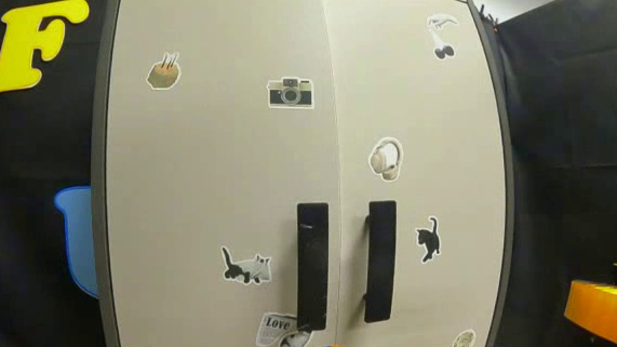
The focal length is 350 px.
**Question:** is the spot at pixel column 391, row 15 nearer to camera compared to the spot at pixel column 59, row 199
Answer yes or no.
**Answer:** Yes

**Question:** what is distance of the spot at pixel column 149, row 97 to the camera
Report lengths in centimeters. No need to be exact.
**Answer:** 34

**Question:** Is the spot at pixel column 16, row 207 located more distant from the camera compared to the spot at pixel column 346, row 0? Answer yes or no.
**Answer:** Yes

